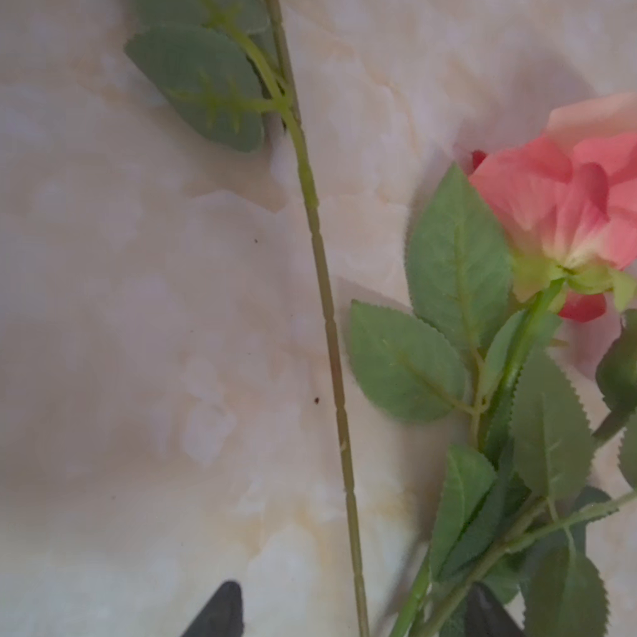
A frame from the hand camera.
Q: If a marble started at the pink rose at x=579, y=191 and rolled straight toward the right edge of the photo, would it cross the photo's centre line?
A: no
Q: If someone accidentally deleted half the image and the pink rose at x=579, y=191 survived, which half went, right or left?
A: left
